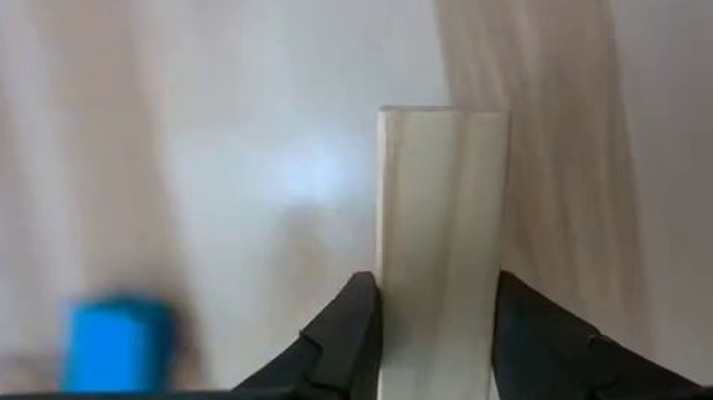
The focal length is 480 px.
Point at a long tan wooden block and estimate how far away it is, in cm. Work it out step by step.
Position in the image: (443, 145)
Opposite edges: (379, 280), (496, 284)
Size in pixels = √((496 - 379)² + (284 - 280)²) = 117 px
Real size ≈ 2.3 cm
Distance = focal length × real size / size in pixels = 480 × 2.3 / 117 = 9.4 cm
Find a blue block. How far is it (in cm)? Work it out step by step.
Position in the image: (123, 326)
Opposite edges: (70, 343), (172, 343)
Size in pixels = 172 - 70 = 102 px
Real size ≈ 3.1 cm
Distance = focal length × real size / size in pixels = 480 × 3.1 / 102 = 14.6 cm
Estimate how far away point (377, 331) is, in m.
0.085
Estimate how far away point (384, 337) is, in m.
0.096
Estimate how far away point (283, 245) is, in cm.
14.6
